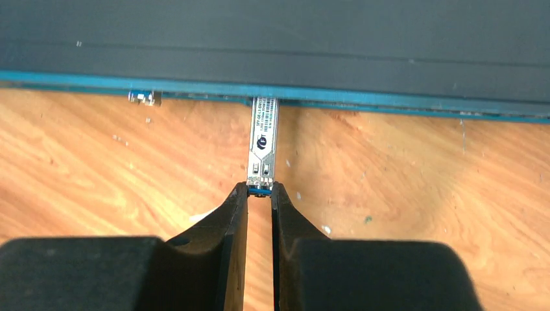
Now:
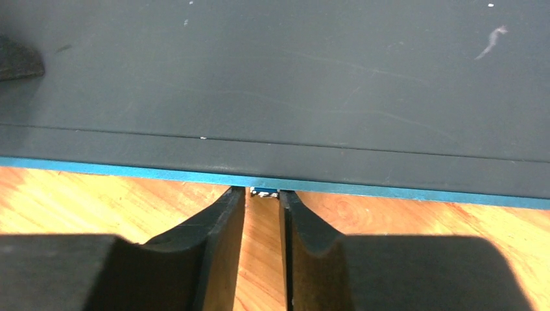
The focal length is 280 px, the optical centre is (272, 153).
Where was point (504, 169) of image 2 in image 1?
[347, 66]
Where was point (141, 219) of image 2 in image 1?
[60, 133]
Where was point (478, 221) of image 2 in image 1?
[361, 133]
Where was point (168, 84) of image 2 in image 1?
out of view
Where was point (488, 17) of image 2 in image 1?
out of view
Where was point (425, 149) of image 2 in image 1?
[274, 48]
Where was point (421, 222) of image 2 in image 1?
[307, 134]
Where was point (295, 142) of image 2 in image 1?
[158, 45]
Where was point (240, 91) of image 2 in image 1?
out of view
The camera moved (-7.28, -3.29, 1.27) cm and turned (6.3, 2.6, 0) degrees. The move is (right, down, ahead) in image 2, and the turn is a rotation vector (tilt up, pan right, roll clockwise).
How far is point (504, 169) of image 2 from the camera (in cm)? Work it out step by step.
In image 1: (347, 66)
Lens distortion: small
Without the rotation = (347, 66) rotated by (-6.3, -2.6, 0) degrees = (332, 100)
Shift in x = 332 - 504 = -172 px
Pixels from centre = 332 - 272 = 60 px
Depth = (focal length * move right - pixels from centre * move ahead) / shift = (280 * (-7.28) - 60 * 1.27) / (-172) = (-2038.4 - 76.2) / (-172) = -2114.6 / (-172) = 12.3 cm
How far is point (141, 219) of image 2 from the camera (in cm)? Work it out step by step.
In image 1: (60, 133)
Lens distortion: small
Without the rotation = (60, 133) rotated by (-6.3, -2.6, 0) degrees = (40, 164)
Shift in x = 40 - 141 = -101 px
Pixels from centre = 40 - 272 = -232 px
Depth = (focal length * move right - pixels from centre * move ahead) / shift = (280 * (-7.28) - (-232) * 1.27) / (-101) = (-2038.4 - (-294.64)) / (-101) = -1743.76 / (-101) = 17.3 cm
